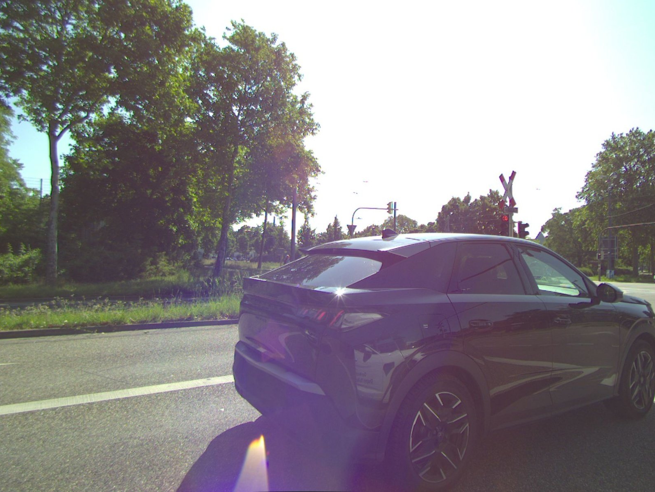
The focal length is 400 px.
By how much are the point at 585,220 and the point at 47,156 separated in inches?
2370

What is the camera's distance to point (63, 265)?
61.3 ft

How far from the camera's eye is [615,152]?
52532mm

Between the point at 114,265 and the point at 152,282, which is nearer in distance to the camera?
the point at 152,282

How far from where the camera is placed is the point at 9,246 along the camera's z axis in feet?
64.4

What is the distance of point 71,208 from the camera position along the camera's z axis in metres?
23.9

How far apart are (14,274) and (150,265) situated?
6707 mm

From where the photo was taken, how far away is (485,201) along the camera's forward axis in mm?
63790

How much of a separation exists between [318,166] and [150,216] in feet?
37.3

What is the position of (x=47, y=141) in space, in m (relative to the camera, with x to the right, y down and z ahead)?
(-11.03, -3.97, 15.33)

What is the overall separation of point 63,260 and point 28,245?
8.88ft

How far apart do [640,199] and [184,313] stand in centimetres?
5569

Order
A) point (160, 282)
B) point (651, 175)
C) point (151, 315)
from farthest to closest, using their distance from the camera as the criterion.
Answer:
1. point (651, 175)
2. point (160, 282)
3. point (151, 315)

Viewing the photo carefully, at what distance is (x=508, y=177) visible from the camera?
578 inches

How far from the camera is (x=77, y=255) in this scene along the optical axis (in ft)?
66.9

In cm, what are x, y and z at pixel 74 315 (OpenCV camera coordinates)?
(-450, 119, 691)

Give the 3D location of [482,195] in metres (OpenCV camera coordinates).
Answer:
(24.27, -7.57, 64.96)

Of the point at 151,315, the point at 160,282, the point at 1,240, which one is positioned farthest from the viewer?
the point at 1,240

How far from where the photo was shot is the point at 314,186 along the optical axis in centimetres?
3506

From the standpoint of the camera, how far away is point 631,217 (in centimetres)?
4871

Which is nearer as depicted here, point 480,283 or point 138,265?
point 480,283

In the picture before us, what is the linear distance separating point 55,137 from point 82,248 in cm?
784

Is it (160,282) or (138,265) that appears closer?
(160,282)
